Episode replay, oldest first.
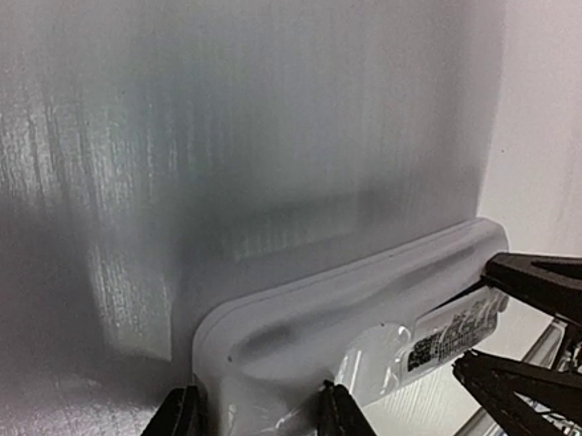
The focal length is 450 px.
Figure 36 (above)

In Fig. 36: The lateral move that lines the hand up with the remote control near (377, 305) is 28 millimeters to the right.
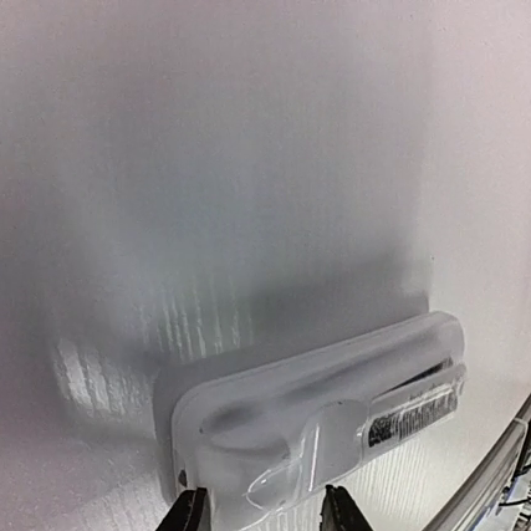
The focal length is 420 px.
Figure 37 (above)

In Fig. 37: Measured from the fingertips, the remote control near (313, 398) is 33 millimeters away.
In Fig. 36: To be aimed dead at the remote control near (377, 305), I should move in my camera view up.
